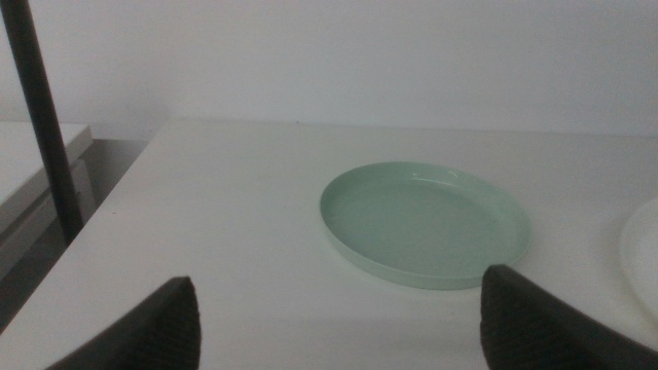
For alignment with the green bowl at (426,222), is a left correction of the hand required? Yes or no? No.
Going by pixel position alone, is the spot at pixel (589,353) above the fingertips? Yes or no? No.
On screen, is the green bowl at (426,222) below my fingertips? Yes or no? No.
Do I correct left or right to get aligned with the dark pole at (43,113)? Left.
